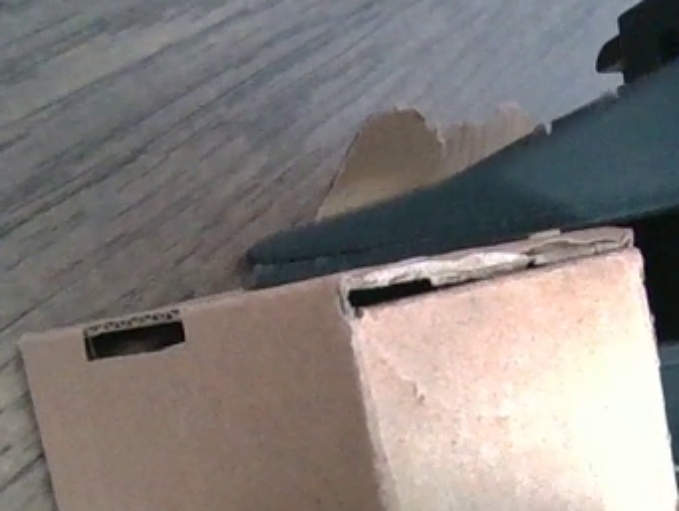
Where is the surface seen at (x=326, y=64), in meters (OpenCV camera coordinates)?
(-0.003, -0.046, 0.195)

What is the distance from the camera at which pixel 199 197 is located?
170 millimetres

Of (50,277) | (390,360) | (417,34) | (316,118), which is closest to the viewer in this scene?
(390,360)

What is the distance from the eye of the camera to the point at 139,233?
161 millimetres

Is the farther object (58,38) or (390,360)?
(58,38)

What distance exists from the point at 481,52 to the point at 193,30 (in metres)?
0.091

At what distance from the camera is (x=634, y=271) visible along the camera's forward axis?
9.3 centimetres

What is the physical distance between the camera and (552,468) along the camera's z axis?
84mm

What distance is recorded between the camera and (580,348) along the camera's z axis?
0.289 ft

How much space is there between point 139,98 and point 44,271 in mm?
40

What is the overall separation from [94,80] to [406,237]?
0.278 ft

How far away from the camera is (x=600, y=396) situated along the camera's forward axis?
89mm

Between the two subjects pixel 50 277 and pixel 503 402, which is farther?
pixel 50 277

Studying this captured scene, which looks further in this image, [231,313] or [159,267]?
[159,267]

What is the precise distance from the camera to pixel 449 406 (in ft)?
0.255

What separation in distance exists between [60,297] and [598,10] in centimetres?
20.6

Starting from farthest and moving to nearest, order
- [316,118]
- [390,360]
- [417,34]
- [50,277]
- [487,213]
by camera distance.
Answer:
[417,34], [316,118], [50,277], [487,213], [390,360]

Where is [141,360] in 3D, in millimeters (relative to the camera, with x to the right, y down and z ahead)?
(-26, 14, 106)

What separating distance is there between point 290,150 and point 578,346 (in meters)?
0.110

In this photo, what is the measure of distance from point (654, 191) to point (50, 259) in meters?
0.107

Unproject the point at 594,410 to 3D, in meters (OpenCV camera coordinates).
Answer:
(0.030, 0.018, 0.088)

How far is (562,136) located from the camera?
10.2 centimetres

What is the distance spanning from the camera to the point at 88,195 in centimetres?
15.6
